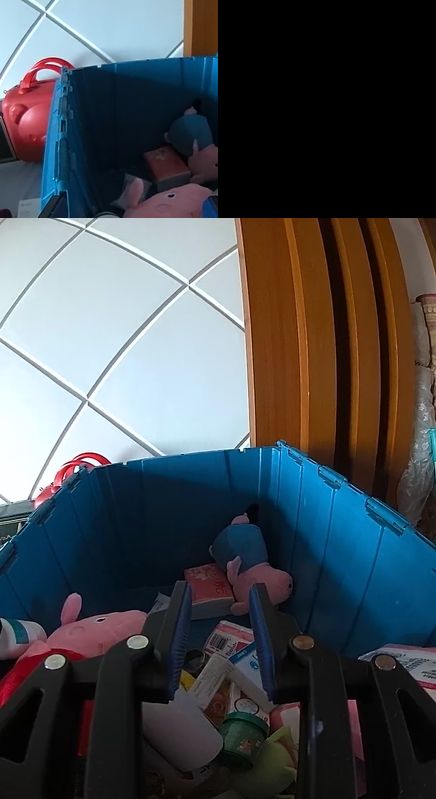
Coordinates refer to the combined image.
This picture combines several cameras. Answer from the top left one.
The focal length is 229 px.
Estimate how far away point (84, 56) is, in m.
0.70
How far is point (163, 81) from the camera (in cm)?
55.5
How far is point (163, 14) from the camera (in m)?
0.69
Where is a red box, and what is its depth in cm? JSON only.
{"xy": [164, 168], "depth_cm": 56.9}
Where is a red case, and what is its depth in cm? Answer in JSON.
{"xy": [27, 121], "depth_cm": 56.4}
